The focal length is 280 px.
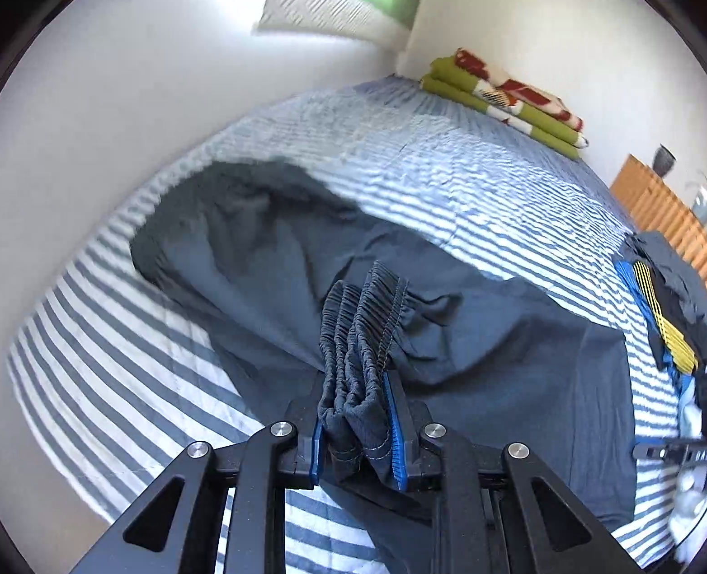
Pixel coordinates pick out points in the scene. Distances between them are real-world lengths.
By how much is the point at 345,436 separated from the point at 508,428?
0.116 metres

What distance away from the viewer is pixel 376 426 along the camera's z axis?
8.7 centimetres

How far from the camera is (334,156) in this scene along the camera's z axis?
34.8 centimetres

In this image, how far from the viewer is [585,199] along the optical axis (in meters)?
0.526

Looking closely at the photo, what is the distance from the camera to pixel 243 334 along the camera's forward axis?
0.543 feet

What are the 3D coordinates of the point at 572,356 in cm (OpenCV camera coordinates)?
(18.4, 5.5, 17.6)

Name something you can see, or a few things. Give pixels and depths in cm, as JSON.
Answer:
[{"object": "dark pants", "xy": [275, 248], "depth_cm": 21.1}, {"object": "folded blanket", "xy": [506, 99], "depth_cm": 95.8}, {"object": "striped quilt", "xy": [469, 176], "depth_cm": 38.6}]

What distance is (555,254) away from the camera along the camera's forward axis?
29.7 centimetres

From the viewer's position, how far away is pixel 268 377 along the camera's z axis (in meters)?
0.152

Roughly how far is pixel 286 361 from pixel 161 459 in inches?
4.00

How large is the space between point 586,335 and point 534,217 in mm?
226

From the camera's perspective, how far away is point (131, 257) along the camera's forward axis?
0.646ft

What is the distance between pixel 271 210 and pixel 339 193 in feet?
0.277

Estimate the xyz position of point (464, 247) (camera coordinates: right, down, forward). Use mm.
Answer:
(111, -40, 264)

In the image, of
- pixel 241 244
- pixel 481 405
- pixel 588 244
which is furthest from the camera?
pixel 588 244

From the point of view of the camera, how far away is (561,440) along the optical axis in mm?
131

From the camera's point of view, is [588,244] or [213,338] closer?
[213,338]
